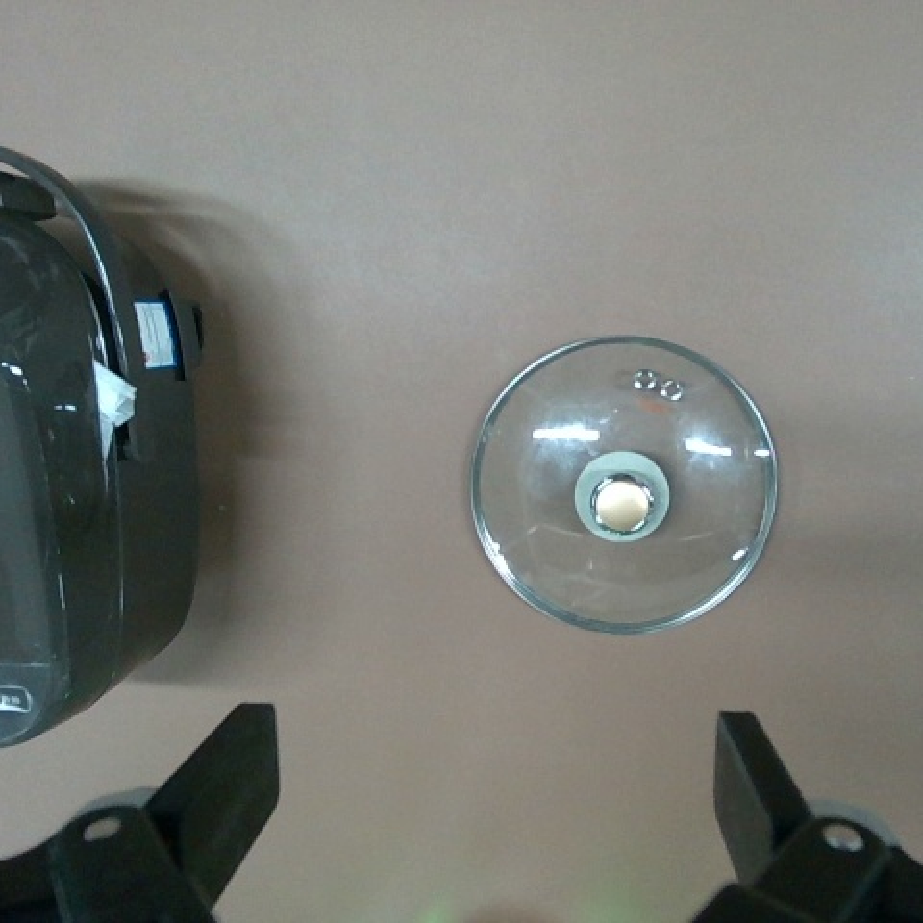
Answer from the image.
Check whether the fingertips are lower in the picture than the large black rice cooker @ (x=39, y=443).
Yes.

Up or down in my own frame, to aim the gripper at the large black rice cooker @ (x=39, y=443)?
To aim directly at the large black rice cooker @ (x=39, y=443), the end effector must shift, in its own frame, up.

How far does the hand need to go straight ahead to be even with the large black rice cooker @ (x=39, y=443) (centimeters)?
About 27.5 cm.

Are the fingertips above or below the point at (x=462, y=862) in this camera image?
In the camera image, the fingertips are above the point at (x=462, y=862).

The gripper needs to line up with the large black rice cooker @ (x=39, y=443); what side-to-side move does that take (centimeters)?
For the large black rice cooker @ (x=39, y=443): 28.7 cm to the left.

